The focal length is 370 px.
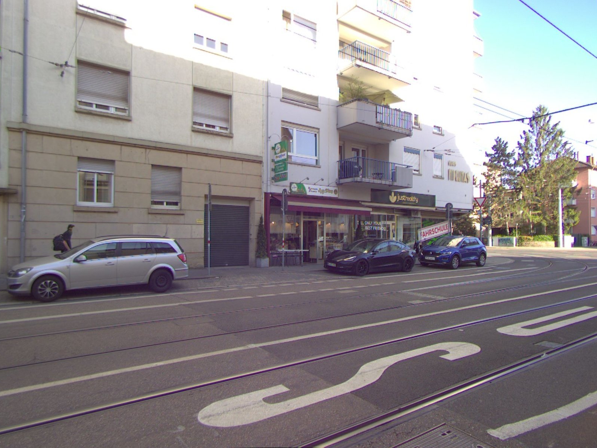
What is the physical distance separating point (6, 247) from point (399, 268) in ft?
48.5

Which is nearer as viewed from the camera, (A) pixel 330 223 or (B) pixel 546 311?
(B) pixel 546 311

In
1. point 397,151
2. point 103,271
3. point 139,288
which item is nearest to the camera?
point 103,271

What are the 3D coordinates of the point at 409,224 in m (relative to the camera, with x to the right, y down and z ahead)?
(7.62, 0.02, 25.79)

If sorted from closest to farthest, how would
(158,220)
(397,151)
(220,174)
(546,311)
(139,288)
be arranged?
(546,311), (139,288), (158,220), (220,174), (397,151)

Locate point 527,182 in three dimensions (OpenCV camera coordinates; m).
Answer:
(33.17, -5.80, 55.38)

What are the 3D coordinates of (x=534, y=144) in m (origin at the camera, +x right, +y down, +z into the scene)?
(34.97, -11.36, 56.76)

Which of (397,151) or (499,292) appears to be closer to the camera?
(499,292)

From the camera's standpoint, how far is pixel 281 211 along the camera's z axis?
18240mm

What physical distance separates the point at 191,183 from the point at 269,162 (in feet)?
12.9

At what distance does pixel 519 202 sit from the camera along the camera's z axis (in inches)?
2277

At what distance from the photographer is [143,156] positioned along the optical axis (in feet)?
44.2

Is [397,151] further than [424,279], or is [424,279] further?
[397,151]

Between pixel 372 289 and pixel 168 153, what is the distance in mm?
9265

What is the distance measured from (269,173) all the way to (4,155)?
980 cm

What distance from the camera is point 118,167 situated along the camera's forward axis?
13.0 meters

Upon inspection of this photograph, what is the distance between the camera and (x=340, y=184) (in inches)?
770

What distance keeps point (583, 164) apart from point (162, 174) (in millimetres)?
68590

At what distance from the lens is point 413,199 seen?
2310cm

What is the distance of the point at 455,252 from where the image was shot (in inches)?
731

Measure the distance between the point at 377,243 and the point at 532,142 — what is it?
5362 centimetres

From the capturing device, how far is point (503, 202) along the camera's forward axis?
6909 cm

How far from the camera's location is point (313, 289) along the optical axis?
9476 millimetres
